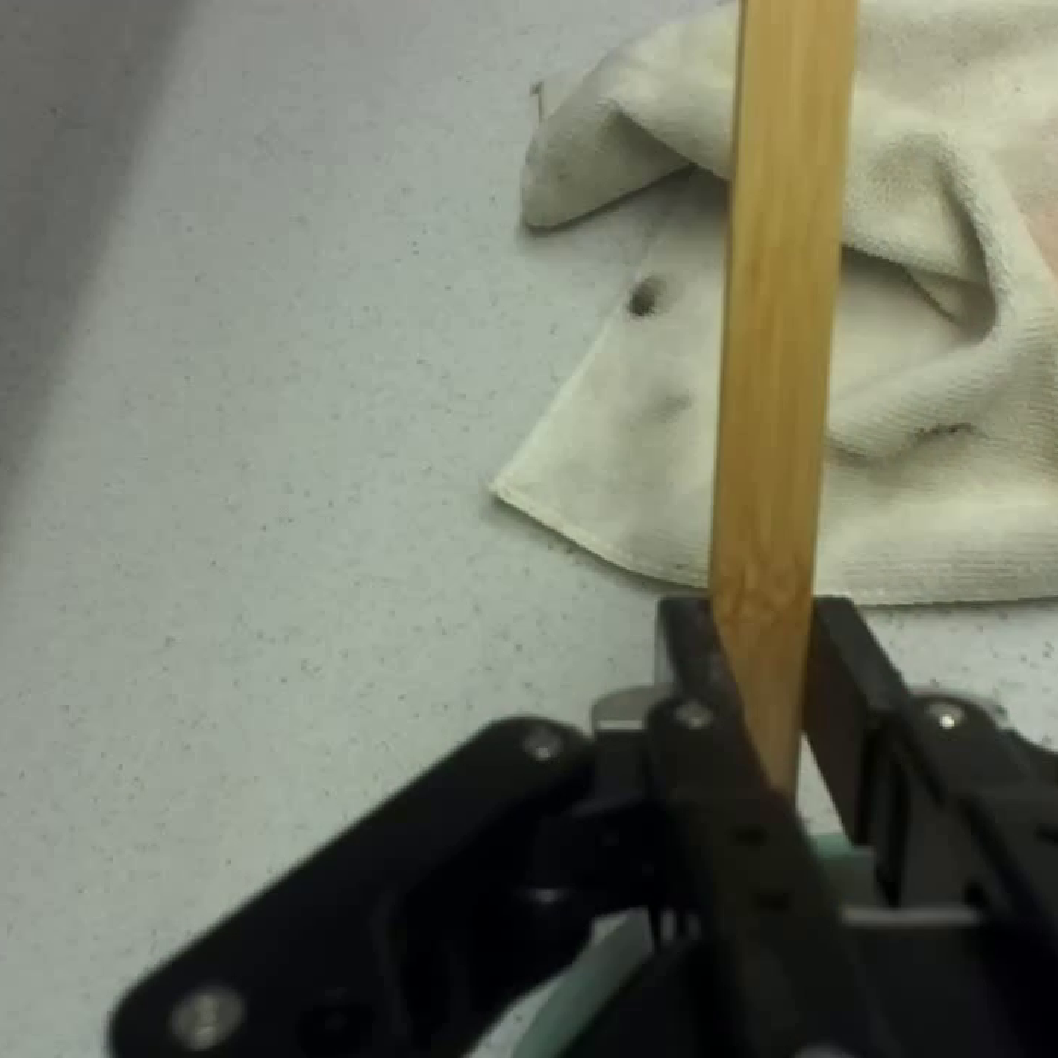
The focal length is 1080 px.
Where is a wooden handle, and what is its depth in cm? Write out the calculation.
Position in the image: (800, 75)
Edge pixels: (722, 391), (826, 398)
Apparent span = √((826 - 722)² + (398 - 391)²) = 104 px
True span ≈ 1.5 cm
Distance from the camera = focal length × true span / apparent span = 1080 × 1.5 / 104 = 15.6 cm
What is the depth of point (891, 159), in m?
0.293
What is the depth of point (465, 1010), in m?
0.108
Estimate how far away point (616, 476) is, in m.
0.332
